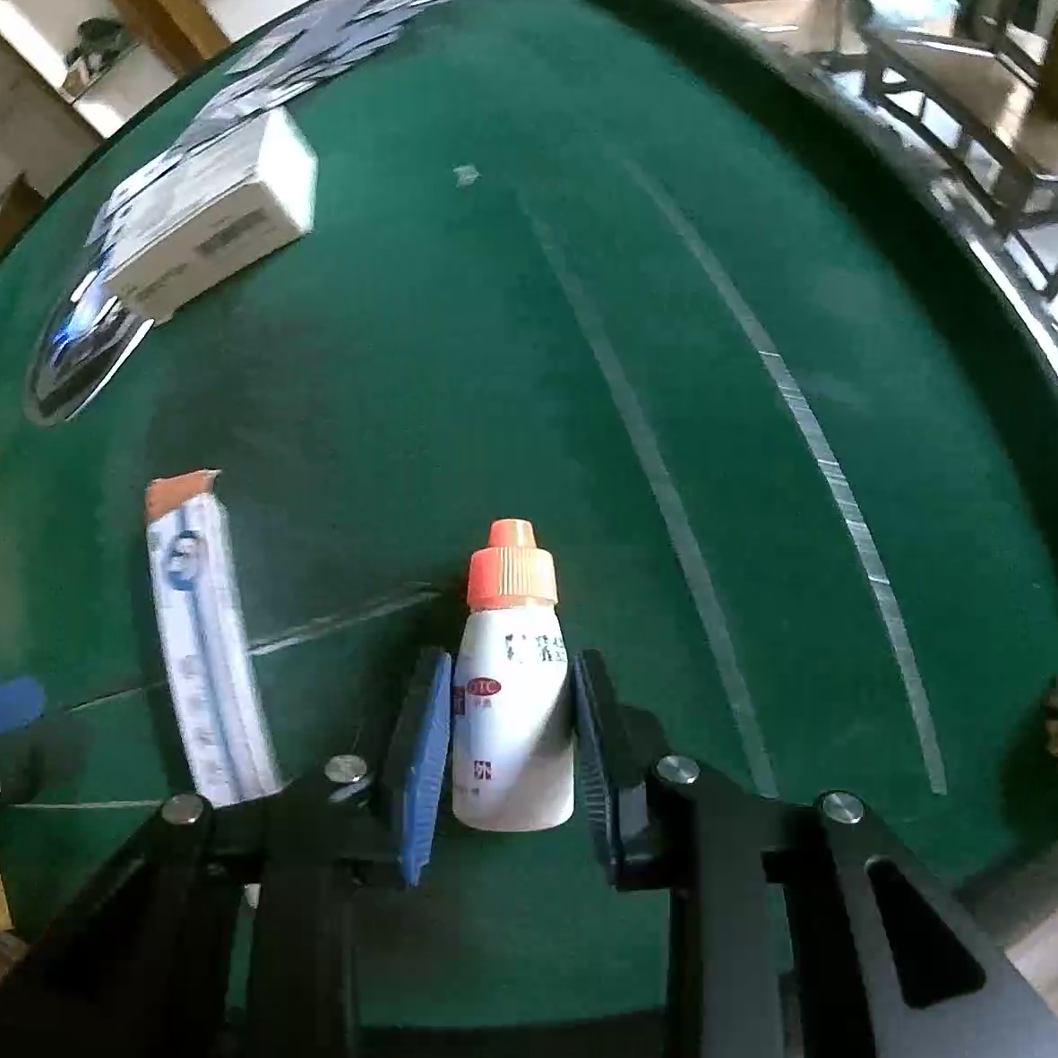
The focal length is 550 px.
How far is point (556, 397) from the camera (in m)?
0.158
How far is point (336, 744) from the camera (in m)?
0.147
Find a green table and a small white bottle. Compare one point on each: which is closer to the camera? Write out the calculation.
Green table: pixel (517, 344), depth: about 16.7 cm
Small white bottle: pixel (511, 720), depth: about 10.6 cm
Compare the depths: 10.6 < 16.7
Answer: small white bottle
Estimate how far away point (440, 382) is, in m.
0.171
